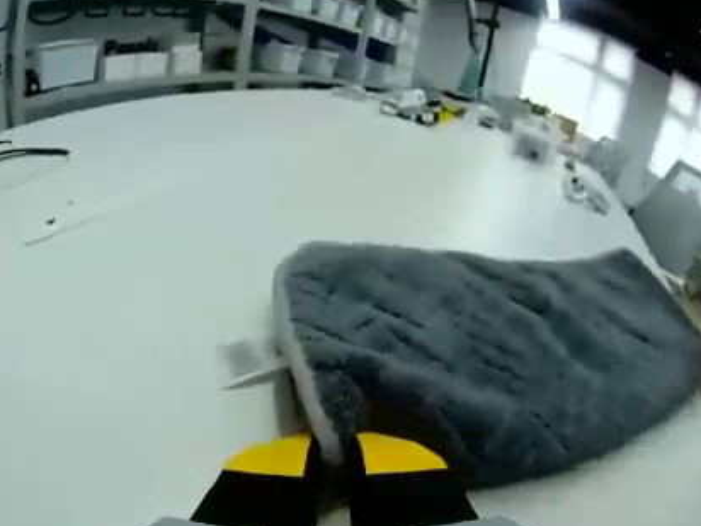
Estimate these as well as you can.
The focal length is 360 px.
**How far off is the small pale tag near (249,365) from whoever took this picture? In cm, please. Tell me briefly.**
16.8cm from the camera.

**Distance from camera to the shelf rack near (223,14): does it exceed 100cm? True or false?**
True

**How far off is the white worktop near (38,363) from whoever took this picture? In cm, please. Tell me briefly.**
It's 12.7cm away.

